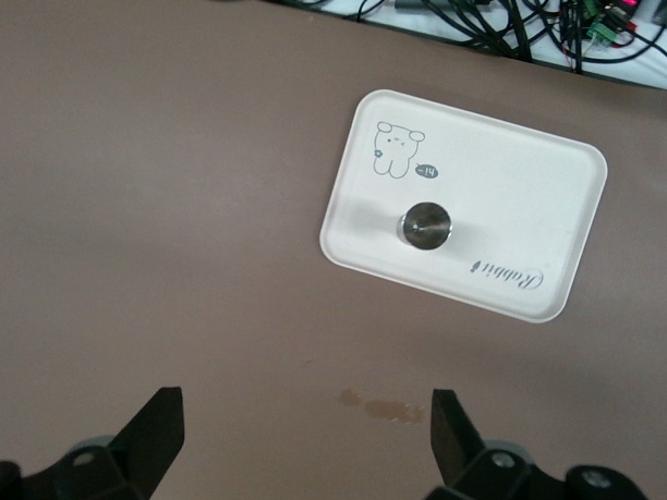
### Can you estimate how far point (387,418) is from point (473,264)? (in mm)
224 mm

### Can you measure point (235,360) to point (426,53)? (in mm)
453 mm

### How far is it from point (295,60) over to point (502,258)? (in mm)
355 mm

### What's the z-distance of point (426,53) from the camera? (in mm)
516 mm

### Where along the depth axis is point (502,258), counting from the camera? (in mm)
516 mm

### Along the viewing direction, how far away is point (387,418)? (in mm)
535 mm

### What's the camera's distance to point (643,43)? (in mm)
502 mm

